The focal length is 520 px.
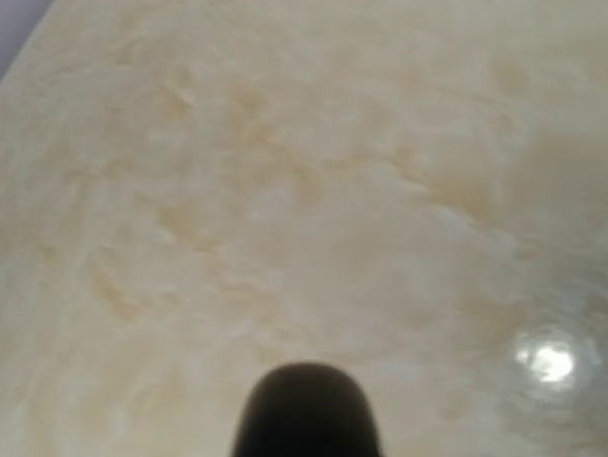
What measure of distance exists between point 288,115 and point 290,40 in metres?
0.053

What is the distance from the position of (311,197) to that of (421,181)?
0.048m

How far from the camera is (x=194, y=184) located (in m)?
0.265

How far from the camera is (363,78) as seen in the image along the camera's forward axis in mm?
227

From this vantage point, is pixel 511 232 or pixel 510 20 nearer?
pixel 511 232

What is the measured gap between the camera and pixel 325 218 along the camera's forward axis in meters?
0.206

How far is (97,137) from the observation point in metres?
0.358

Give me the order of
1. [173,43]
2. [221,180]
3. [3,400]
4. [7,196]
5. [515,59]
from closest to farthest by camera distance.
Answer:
[515,59], [221,180], [3,400], [173,43], [7,196]

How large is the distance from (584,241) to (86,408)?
233 millimetres

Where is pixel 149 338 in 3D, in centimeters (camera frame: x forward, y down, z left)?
(23.7, 5.1, 7.2)

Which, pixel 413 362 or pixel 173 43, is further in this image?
pixel 173 43

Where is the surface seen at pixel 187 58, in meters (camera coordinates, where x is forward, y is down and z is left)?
(0.327, -0.111, 0.075)

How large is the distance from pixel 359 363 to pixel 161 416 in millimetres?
97

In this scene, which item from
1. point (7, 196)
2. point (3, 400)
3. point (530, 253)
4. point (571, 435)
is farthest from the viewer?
point (7, 196)

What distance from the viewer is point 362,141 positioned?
212mm

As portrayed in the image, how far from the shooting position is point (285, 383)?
0.184 metres

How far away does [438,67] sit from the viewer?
0.673 ft

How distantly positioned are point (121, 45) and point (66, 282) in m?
0.211

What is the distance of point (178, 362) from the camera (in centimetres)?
22.0

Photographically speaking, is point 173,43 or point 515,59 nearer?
point 515,59

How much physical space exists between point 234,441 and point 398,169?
11.9 centimetres

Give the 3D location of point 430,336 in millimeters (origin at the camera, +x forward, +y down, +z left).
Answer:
(161, 34, -40)

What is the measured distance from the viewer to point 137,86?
1.160 feet
